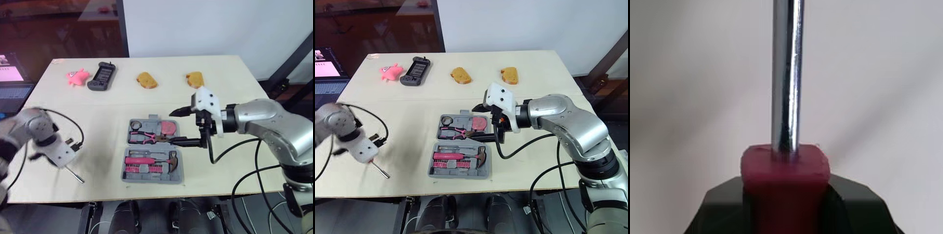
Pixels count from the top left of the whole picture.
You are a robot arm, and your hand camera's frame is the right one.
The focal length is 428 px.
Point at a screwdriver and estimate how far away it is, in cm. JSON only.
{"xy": [788, 39], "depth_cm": 8.2}
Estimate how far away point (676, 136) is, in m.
0.13
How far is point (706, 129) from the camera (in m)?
0.13
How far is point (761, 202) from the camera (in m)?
0.09
